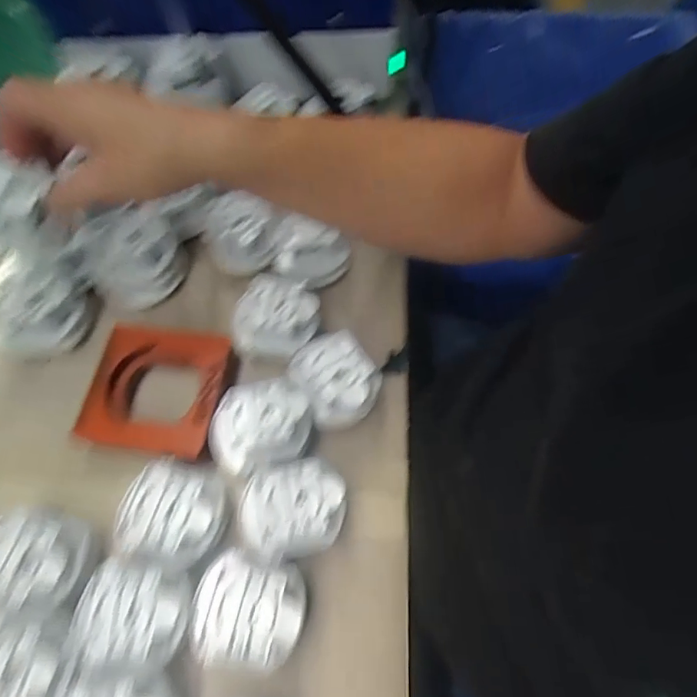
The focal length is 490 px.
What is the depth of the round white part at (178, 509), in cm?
33.0
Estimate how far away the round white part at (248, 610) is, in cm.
30.9
